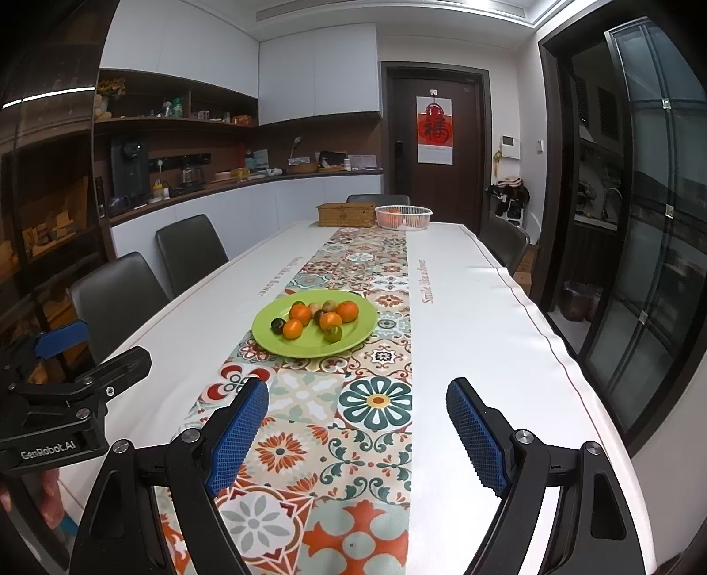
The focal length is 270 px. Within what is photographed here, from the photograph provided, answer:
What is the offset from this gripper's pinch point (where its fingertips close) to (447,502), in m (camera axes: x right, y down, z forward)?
(0.085, 0.155, 0.073)

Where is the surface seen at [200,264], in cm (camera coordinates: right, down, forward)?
(-76.5, -19.6, 116.2)

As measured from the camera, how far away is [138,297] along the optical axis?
30.20 inches

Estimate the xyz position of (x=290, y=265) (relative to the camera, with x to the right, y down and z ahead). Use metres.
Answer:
(-0.200, -0.115, 0.785)

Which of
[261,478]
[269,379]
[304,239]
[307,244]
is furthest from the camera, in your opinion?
[304,239]

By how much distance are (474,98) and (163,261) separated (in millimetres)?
2801

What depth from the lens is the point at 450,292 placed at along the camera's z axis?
597 millimetres

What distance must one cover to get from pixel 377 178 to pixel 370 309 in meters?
1.814

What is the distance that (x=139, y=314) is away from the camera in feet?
2.513

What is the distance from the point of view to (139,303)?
2.532 feet

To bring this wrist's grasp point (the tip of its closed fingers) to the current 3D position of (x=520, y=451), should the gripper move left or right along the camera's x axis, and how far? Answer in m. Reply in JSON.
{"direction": "right", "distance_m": 0.051}

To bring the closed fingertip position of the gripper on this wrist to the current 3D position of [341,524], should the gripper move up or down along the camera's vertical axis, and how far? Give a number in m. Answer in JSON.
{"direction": "down", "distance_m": 0.164}

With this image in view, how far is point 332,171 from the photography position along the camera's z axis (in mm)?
2043

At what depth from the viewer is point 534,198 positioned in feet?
5.706

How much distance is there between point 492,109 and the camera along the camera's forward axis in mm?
1740

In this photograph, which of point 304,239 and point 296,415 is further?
point 304,239

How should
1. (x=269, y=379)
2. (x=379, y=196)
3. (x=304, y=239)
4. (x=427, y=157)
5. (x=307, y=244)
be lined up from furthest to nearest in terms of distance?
(x=427, y=157) → (x=379, y=196) → (x=304, y=239) → (x=307, y=244) → (x=269, y=379)

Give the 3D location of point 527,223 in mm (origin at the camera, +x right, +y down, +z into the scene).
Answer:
(1420, -678, 1893)

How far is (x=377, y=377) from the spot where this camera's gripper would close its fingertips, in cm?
25.2

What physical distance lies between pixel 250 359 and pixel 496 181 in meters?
2.486

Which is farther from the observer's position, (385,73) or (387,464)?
(385,73)

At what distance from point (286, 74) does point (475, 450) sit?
8.438 ft

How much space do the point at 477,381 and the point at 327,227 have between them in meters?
1.039

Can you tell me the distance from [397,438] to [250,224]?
6.052 ft

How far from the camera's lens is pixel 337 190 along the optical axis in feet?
6.806

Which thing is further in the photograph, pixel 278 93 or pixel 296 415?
pixel 278 93

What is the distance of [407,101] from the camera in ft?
6.566
